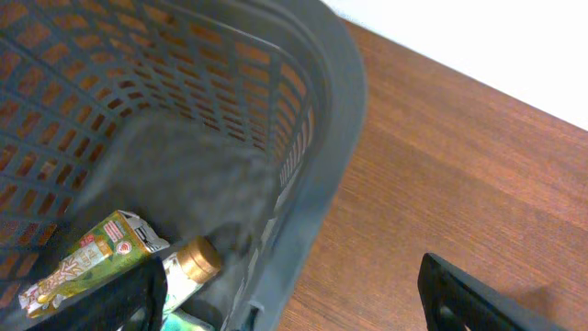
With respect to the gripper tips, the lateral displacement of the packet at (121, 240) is 0.191 meters to the left.
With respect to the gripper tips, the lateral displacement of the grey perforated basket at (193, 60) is 0.083 meters to the left.
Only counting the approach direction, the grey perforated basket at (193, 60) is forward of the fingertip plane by 0.185 meters.
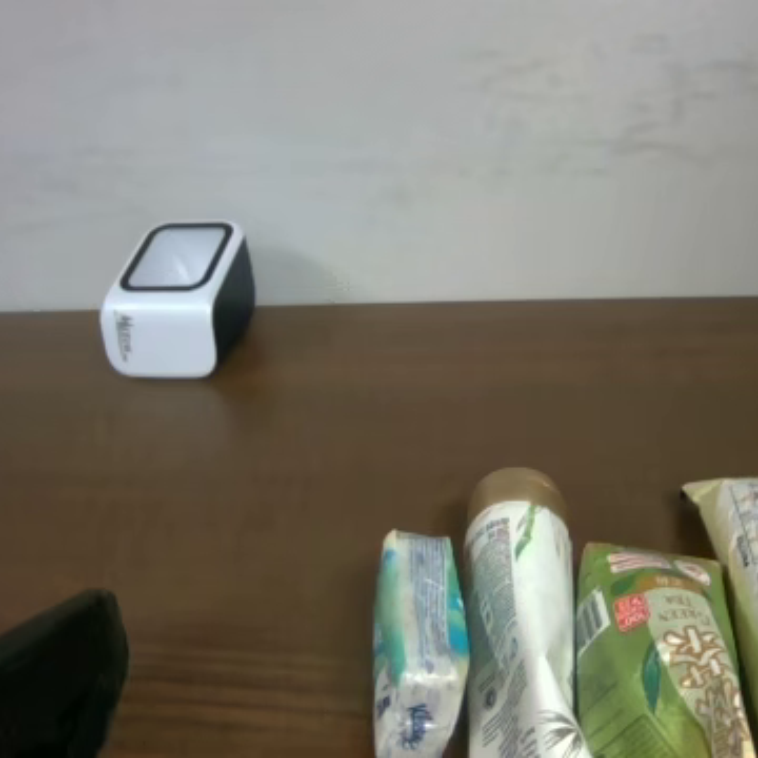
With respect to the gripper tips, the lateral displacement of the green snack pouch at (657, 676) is 0.069 meters to the right.
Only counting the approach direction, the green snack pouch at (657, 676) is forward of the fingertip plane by 0.097 meters.
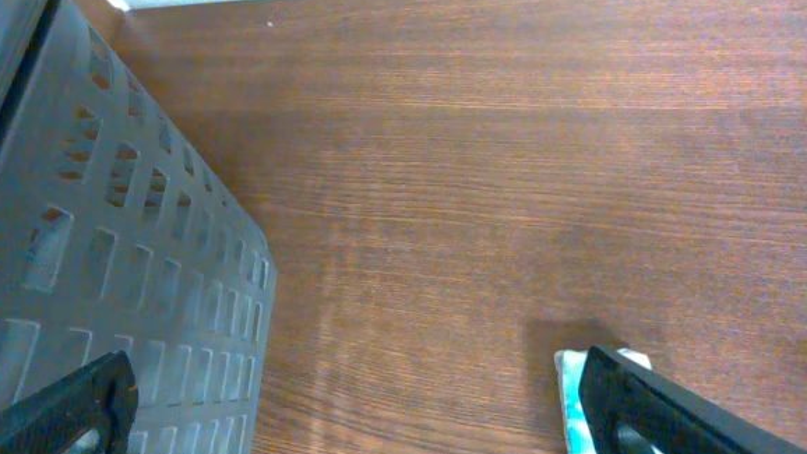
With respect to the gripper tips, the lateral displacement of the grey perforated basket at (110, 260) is 0.093 meters to the left.
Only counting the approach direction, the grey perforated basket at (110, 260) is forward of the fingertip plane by 0.072 meters.
